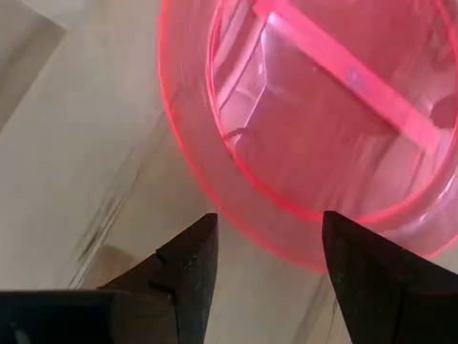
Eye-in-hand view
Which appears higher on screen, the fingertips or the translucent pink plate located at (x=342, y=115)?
The translucent pink plate located at (x=342, y=115).
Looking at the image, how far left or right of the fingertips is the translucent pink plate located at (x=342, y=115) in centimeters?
Right by 3.0 cm.
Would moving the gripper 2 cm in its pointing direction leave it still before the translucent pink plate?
Yes.
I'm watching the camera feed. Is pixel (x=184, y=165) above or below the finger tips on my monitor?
Above.
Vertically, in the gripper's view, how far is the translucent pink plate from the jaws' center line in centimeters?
Up by 3.3 cm.
